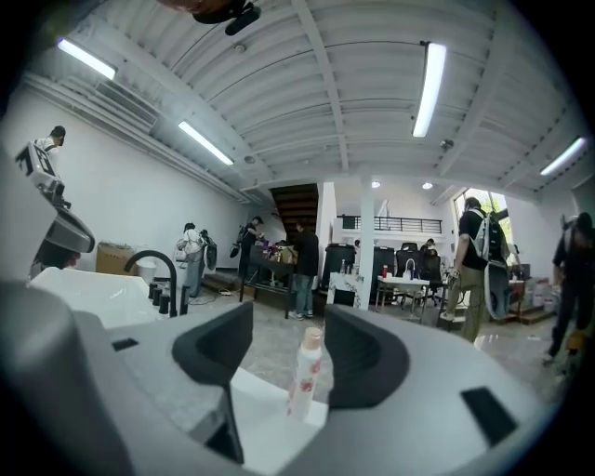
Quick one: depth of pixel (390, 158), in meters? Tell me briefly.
Along the camera's viewing axis, pixel (390, 158) is 2.136 meters out.
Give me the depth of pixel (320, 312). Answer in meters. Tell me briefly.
The depth of pixel (320, 312) is 2.238 meters.
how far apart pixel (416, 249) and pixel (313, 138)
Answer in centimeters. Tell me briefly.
Going straight from pixel (416, 249) to pixel (313, 138) covers 268.6 centimeters.
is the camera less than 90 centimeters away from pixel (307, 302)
no
